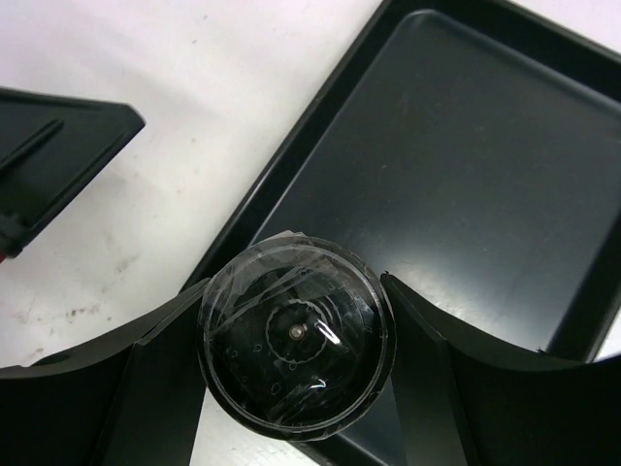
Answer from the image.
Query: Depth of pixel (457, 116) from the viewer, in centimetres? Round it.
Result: 29cm.
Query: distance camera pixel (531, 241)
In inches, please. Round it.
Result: 11in.
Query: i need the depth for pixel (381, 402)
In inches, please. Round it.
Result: 10in.
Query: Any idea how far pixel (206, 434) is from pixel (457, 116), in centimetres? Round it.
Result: 29cm.
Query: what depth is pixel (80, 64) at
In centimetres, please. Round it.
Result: 31cm.
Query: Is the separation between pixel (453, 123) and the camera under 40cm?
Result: Yes.
